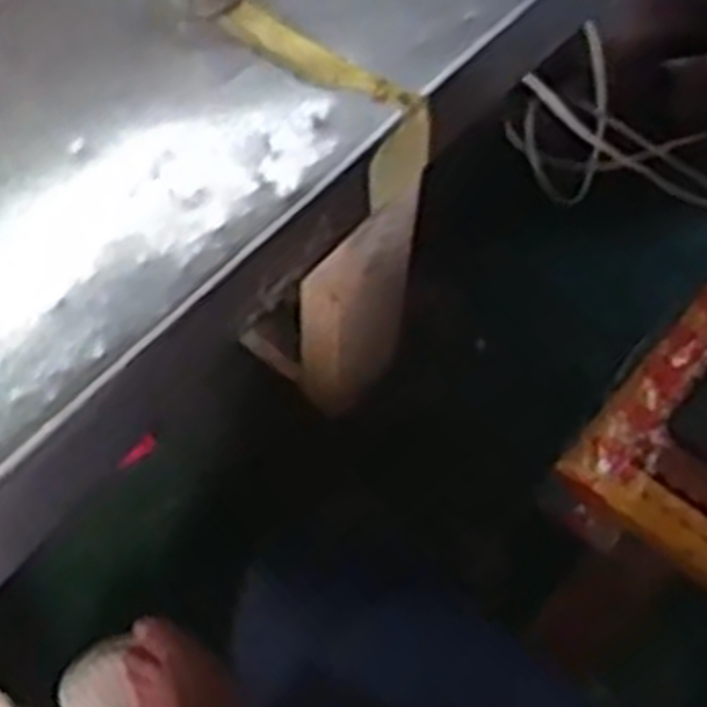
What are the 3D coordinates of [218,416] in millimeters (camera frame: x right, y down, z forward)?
(-146, 67, 1339)

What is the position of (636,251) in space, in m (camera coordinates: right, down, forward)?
(0.275, -0.100, 1.255)

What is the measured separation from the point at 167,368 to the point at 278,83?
74.8 centimetres

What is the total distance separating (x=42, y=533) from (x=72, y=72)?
712 mm

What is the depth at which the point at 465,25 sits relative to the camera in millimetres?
625

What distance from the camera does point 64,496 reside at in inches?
49.23

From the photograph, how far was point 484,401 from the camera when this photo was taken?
1.354m

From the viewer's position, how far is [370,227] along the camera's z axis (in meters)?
1.022

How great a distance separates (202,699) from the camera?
1064 millimetres

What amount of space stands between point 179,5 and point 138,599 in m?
0.782

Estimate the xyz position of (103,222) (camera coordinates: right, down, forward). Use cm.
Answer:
(-11.6, -6.1, 57.0)

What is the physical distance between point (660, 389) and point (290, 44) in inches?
13.66

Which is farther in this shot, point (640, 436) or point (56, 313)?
point (640, 436)

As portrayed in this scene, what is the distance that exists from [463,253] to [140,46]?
74.7 centimetres

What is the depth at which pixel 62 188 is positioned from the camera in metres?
0.579

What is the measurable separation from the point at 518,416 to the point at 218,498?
330 millimetres

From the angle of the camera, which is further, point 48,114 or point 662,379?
point 662,379

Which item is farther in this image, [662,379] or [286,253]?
[662,379]

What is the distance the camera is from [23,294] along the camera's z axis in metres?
0.552

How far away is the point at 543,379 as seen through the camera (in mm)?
1329

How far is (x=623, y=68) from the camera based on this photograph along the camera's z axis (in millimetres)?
1428
